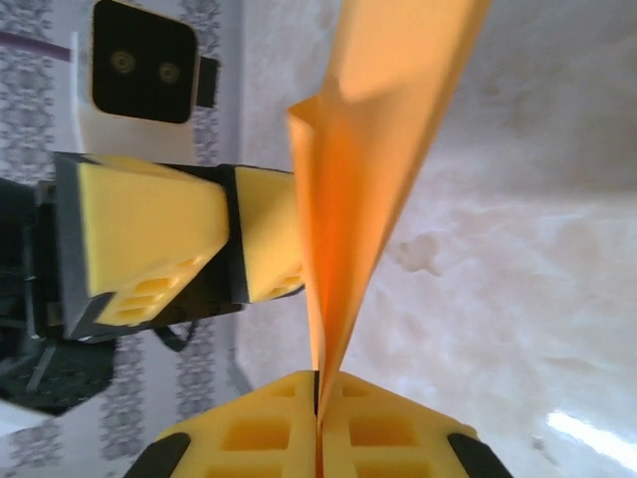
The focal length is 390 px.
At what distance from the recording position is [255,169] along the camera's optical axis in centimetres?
15.3

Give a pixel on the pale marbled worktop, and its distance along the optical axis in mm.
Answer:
[528,250], 193 mm

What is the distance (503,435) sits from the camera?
0.678 ft

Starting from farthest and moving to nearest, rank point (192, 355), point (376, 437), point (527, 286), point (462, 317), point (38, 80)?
point (192, 355) → point (38, 80) → point (462, 317) → point (527, 286) → point (376, 437)

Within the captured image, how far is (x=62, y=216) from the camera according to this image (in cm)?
11.5

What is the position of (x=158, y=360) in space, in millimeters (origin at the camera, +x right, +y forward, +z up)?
(-307, 748, -226)

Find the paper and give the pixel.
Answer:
(363,190)

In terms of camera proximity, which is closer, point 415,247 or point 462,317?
point 462,317

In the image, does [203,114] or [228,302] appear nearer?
[228,302]

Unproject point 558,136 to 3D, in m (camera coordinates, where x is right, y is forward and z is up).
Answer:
(0.110, 0.178, 0.049)

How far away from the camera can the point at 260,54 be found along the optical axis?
0.612 meters

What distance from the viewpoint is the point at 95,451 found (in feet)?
2.311

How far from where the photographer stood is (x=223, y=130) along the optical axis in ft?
2.461

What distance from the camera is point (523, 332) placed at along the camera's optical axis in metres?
0.196

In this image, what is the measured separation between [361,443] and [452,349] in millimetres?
187

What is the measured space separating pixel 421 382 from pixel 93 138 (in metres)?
0.239

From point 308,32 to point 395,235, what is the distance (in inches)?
11.11

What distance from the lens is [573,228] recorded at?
0.565 feet

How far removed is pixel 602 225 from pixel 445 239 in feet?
0.303
